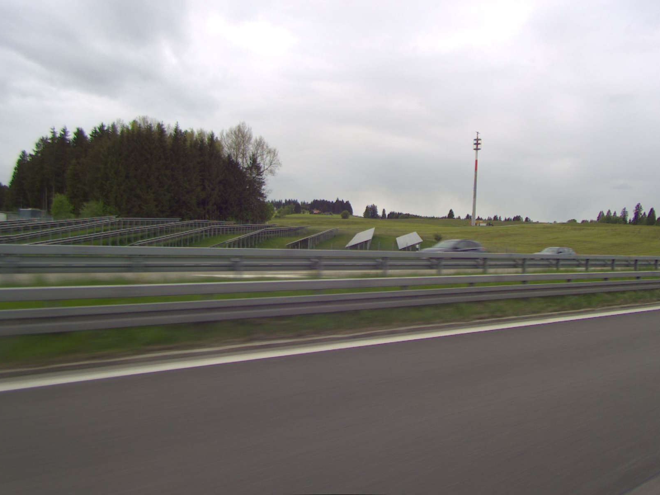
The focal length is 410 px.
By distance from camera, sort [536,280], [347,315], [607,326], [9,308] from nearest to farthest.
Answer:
[9,308], [347,315], [607,326], [536,280]

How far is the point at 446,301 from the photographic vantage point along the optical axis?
28.6ft

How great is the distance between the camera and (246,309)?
21.0 feet

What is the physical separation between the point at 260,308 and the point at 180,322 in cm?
120

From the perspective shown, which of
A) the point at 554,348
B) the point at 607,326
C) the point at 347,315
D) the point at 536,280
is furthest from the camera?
the point at 536,280

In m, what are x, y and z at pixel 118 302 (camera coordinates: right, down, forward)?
(-3.35, 0.85, 6.55)

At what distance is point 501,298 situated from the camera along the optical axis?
9.76m

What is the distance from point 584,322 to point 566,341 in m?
2.42

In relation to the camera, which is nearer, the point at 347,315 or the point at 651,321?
the point at 347,315

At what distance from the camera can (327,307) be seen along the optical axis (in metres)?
7.09

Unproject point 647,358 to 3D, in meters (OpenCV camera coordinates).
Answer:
(4.56, 1.53, 5.69)

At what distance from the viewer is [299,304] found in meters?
6.88

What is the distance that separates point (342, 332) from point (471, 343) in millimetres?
2113

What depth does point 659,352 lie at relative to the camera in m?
6.03

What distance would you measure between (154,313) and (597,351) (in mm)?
6658

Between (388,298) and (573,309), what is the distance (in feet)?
18.4

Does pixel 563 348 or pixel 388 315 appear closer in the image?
pixel 563 348

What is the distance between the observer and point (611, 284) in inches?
469

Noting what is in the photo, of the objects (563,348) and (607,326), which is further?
(607,326)

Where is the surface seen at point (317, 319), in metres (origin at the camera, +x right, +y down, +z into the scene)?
(-0.21, 1.18, 6.90)

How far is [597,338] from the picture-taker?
690cm

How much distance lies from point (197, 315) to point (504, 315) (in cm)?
649

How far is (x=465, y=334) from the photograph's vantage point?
7.16 m
